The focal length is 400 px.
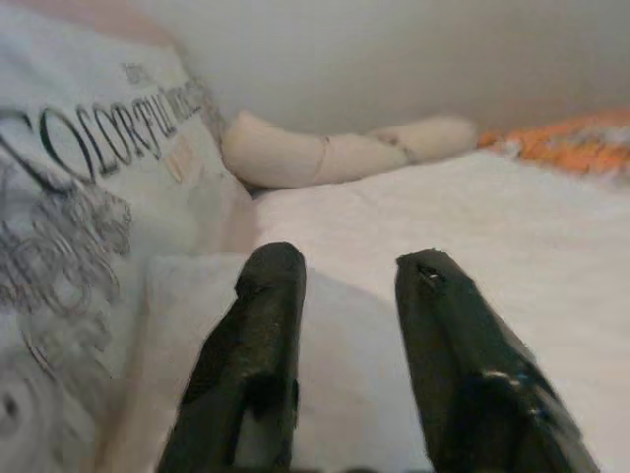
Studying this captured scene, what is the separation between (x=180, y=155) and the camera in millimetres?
567

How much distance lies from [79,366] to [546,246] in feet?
2.030

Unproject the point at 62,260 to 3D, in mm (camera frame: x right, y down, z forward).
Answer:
(-152, 13, 236)

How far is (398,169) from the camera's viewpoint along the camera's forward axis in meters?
1.079

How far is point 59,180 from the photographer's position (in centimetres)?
26.6

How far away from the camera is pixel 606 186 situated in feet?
2.579

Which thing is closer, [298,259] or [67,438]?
[298,259]

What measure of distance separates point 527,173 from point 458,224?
12.59 inches

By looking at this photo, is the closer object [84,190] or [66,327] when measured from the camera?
[66,327]

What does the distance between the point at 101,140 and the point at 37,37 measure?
0.091m

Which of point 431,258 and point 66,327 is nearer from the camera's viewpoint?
point 431,258

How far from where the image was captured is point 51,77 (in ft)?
1.032

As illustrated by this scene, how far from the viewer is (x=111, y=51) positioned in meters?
0.492

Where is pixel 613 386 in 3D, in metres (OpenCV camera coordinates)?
(0.265, 0.132, 0.357)

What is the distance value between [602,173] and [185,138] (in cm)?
83.3

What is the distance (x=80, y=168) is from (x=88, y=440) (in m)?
0.191

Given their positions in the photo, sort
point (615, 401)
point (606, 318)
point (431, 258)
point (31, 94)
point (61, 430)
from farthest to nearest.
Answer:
point (606, 318), point (615, 401), point (31, 94), point (61, 430), point (431, 258)

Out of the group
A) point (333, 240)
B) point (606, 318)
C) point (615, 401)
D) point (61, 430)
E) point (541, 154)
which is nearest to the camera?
point (61, 430)

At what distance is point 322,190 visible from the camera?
993 mm

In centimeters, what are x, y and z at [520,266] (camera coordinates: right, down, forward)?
(28.5, 3.9, 56.3)

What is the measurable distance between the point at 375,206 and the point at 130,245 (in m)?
0.603

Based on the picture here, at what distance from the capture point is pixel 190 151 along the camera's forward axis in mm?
633

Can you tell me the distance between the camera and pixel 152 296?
0.320 m
